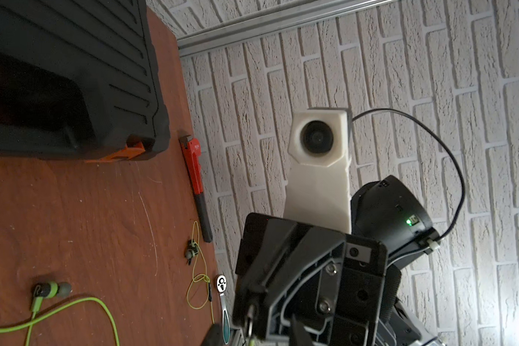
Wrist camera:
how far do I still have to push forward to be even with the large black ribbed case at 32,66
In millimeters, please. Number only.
102
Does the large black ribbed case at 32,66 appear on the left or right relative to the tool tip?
left
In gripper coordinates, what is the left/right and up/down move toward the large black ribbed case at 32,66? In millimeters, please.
136 to the left, 82 up
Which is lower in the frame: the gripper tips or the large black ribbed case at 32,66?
the gripper tips
